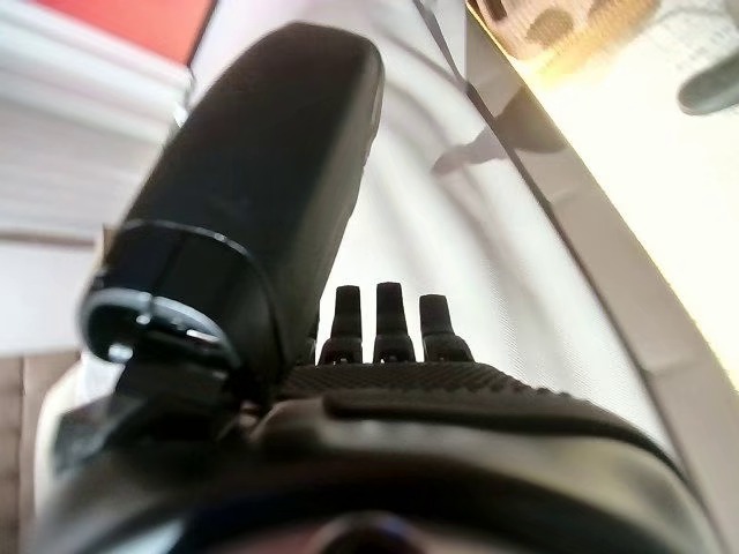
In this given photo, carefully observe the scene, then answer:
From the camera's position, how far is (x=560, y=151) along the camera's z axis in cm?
44.7

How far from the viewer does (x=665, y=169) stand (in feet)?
1.850

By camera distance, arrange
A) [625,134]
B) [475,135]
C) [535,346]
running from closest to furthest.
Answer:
1. [535,346]
2. [475,135]
3. [625,134]

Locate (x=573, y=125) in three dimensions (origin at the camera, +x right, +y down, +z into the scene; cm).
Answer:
(43.8, -28.3, 66.9)

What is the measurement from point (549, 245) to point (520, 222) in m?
0.038

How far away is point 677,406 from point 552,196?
245 mm

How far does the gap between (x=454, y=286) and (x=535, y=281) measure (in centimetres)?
8.6

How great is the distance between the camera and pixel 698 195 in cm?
53.2

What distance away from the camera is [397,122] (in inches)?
17.07

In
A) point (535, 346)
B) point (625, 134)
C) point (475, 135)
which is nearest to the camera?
point (535, 346)

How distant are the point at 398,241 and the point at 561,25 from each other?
45.9 cm

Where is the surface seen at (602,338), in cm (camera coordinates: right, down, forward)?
(24.5, 6.0, 33.3)

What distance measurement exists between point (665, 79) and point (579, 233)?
0.412 metres

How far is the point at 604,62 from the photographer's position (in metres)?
0.638

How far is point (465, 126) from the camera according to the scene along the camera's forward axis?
1.437 ft

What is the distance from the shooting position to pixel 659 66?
578 millimetres

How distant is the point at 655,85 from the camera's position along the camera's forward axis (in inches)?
22.86

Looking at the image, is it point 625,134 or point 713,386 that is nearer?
point 713,386

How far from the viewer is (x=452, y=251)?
35.4 centimetres

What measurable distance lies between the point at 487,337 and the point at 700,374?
209 millimetres

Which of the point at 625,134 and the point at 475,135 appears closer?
the point at 475,135

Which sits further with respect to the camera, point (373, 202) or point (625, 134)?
point (625, 134)

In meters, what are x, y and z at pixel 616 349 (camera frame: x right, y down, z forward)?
(0.256, 0.070, 0.329)
